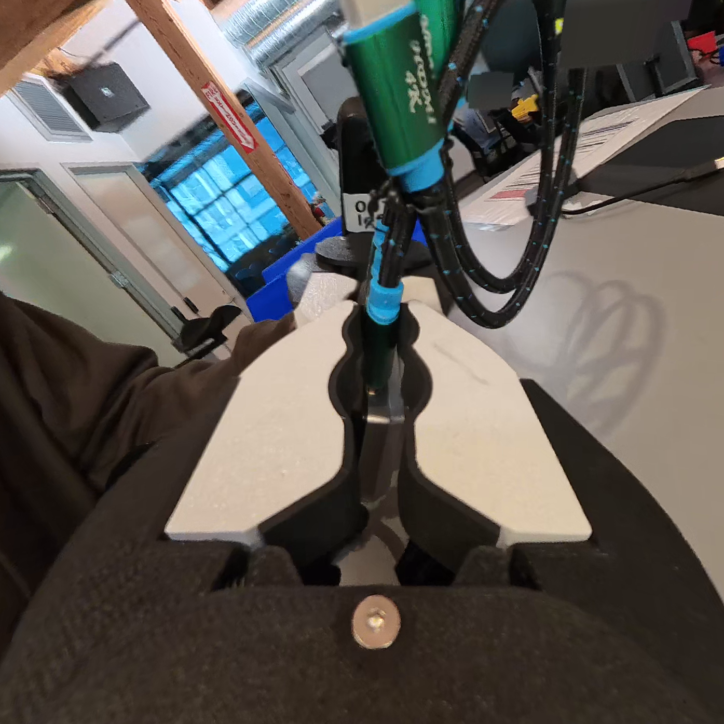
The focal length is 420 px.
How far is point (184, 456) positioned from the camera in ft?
0.260

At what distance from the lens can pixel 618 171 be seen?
1.352ft

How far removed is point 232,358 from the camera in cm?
36.4

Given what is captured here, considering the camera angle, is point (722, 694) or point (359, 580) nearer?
point (722, 694)

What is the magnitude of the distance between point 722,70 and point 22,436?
2.795 meters

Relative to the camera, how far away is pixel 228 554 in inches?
2.55

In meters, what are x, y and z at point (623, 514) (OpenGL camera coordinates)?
(0.041, -0.024, -0.066)

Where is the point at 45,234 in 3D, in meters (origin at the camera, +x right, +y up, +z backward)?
(-2.125, 0.880, -2.897)

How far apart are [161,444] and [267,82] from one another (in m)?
5.924

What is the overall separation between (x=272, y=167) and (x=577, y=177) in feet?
9.091

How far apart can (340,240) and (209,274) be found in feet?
14.159

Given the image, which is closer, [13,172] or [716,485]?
[716,485]

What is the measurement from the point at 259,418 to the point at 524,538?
5.3 centimetres

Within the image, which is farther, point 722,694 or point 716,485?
point 716,485

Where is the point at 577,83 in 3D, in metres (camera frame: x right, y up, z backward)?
(0.065, 0.085, -0.117)

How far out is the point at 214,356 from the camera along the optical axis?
1.878 meters

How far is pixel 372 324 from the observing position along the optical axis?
0.406 feet

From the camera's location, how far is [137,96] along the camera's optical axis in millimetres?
3719

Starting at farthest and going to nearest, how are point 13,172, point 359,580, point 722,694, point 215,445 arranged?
point 13,172, point 359,580, point 215,445, point 722,694

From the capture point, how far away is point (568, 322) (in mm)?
268

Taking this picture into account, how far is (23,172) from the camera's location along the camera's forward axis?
2.700 metres

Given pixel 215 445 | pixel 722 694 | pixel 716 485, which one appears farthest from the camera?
pixel 716 485

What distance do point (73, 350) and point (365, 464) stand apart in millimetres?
407
